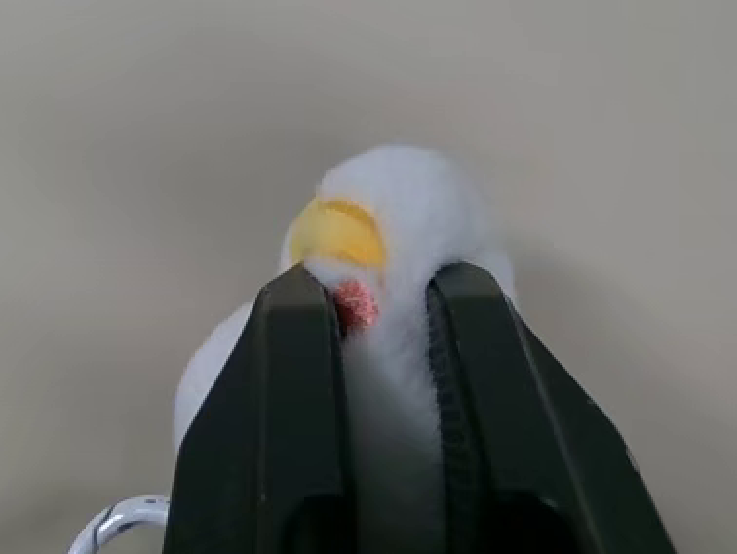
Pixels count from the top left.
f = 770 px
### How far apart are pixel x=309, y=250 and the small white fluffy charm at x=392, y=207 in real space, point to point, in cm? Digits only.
1.1

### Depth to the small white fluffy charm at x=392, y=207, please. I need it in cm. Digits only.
8.6

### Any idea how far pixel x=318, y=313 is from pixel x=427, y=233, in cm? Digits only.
1.9

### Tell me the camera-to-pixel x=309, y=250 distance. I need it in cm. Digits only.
8.6

